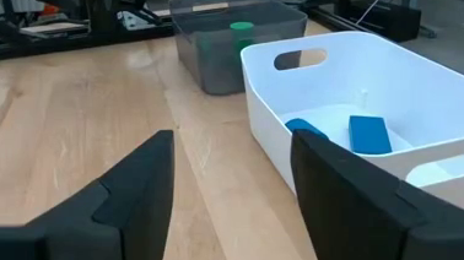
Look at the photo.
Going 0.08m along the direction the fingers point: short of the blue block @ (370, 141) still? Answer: yes
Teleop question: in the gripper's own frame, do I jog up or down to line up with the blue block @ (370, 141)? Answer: Go down.
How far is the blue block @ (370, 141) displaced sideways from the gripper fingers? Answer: 14cm to the right, roughly.
